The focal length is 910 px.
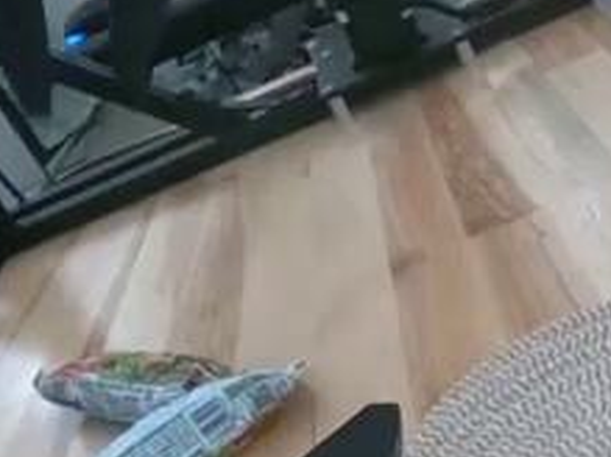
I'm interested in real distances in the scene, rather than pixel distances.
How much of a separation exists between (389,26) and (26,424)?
0.400 meters

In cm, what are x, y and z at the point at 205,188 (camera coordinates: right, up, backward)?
(-7.5, 3.0, -72.5)

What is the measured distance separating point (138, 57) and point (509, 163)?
28.8 cm

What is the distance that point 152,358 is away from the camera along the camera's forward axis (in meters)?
0.459

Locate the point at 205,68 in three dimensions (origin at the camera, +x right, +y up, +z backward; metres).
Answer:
(-0.106, 0.174, -1.031)

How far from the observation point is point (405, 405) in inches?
14.32

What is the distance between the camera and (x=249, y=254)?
572 mm

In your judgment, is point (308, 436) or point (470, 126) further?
point (470, 126)

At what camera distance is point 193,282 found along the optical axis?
57.0 centimetres

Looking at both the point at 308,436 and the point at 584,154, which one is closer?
the point at 308,436

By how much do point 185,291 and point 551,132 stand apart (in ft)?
0.791

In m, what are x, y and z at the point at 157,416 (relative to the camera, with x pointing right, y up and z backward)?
(-0.061, -0.079, -0.387)

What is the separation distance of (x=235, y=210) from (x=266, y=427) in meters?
0.279

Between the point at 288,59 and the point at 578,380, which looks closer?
the point at 578,380

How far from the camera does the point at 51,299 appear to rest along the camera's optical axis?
659mm

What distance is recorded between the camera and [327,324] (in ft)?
1.478

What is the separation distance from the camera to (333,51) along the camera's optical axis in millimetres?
741

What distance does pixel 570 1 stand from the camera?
0.717 meters

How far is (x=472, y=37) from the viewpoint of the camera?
72.9cm

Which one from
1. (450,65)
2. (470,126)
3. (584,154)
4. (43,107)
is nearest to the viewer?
(43,107)

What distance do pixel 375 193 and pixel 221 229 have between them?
0.121 m

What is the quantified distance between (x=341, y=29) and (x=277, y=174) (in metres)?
0.142

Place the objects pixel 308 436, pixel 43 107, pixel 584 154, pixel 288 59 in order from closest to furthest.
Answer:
pixel 43 107 < pixel 308 436 < pixel 584 154 < pixel 288 59
